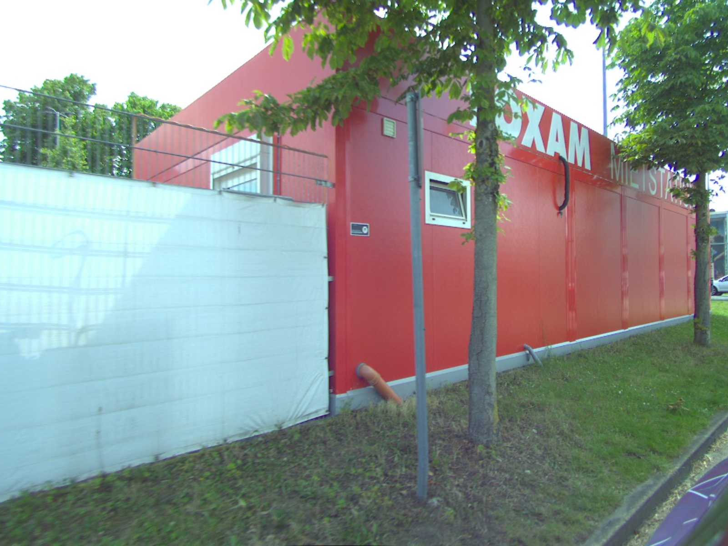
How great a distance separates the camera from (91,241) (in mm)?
2635

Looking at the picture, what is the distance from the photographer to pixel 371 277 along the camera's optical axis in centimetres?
426

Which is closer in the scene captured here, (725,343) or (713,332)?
(725,343)

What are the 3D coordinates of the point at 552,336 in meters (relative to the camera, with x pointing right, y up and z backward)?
(2.76, -0.89, -6.79)

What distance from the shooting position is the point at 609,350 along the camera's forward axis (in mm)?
7196

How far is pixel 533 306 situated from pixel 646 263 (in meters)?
4.93

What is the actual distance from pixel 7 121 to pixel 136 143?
0.68 m

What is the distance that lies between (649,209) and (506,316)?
605cm

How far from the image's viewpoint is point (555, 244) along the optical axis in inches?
272

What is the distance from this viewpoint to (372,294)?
4.28 meters

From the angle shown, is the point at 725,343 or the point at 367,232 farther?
the point at 725,343

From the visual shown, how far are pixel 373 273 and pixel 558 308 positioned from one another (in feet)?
13.2

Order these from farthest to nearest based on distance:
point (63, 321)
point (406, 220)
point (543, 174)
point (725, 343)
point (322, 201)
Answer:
point (725, 343), point (543, 174), point (406, 220), point (322, 201), point (63, 321)

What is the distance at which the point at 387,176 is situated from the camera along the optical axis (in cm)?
443

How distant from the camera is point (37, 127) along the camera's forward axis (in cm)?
244

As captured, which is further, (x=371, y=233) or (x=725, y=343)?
(x=725, y=343)

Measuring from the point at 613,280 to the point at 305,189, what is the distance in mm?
6665

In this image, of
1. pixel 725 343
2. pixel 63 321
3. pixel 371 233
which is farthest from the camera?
pixel 725 343

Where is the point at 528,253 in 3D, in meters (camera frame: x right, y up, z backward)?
(2.25, 0.26, -6.34)

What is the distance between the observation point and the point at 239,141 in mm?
3327

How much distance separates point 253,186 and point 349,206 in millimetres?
1006

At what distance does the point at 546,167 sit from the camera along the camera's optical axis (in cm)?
673

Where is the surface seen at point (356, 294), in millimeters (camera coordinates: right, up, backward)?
(-69, -187, -4121)
